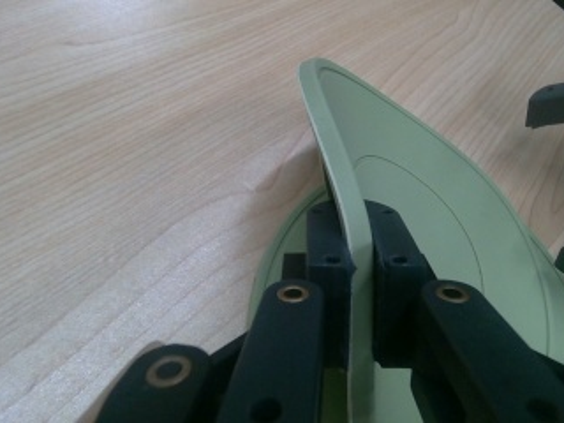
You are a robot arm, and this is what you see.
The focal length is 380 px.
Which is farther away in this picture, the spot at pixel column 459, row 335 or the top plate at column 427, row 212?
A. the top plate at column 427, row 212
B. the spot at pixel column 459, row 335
A
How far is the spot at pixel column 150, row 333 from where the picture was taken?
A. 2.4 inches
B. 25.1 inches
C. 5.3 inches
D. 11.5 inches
C
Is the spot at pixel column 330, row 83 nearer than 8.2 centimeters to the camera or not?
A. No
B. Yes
A
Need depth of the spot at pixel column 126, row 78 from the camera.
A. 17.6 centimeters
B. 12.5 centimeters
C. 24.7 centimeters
A
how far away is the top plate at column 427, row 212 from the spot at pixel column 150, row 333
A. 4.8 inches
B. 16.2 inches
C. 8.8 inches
A
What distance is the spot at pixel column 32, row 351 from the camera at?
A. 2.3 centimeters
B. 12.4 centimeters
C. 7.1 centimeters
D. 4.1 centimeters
B
